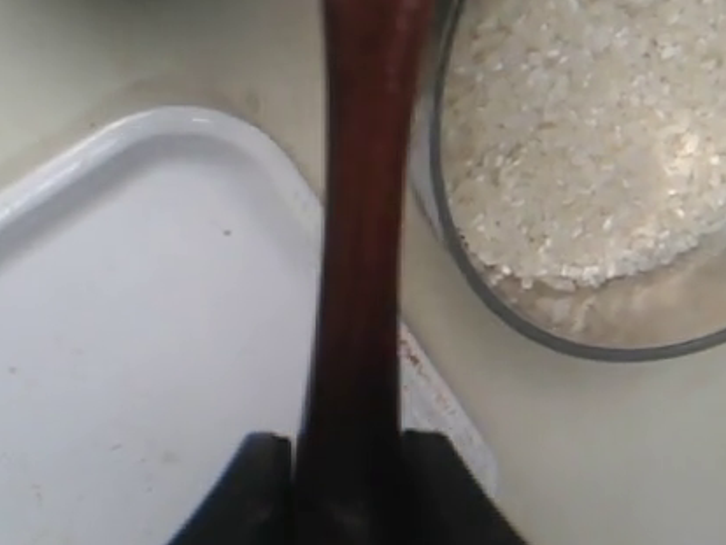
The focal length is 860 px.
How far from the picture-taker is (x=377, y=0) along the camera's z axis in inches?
3.37

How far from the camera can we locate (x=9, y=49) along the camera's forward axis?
186 millimetres

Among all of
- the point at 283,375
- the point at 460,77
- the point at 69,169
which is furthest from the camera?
the point at 283,375

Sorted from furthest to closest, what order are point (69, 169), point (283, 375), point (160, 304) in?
point (283, 375), point (160, 304), point (69, 169)

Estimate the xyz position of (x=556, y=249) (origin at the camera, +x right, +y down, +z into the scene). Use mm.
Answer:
(46, -5, 207)

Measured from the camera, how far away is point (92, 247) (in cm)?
21.4

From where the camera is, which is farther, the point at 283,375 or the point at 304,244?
the point at 283,375

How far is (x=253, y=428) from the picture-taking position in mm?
259

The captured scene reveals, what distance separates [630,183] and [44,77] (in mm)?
139

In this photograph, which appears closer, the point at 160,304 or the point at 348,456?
the point at 348,456

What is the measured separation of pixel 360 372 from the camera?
10.0cm

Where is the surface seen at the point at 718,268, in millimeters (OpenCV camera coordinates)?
(91, -1, 223)

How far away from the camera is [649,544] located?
1.209 ft

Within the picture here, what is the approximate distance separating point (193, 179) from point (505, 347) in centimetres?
12.2

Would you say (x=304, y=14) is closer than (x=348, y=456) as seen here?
No

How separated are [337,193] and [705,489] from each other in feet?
1.052

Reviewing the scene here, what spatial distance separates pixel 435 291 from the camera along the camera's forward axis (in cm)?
26.0

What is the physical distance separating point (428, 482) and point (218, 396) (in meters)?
0.158

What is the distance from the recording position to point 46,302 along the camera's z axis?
0.216 m

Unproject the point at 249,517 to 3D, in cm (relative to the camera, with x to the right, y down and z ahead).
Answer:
(-1.2, 2.6, 9.1)

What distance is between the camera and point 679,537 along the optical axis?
0.373m

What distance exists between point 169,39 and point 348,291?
0.397 ft

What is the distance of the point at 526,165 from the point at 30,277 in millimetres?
122
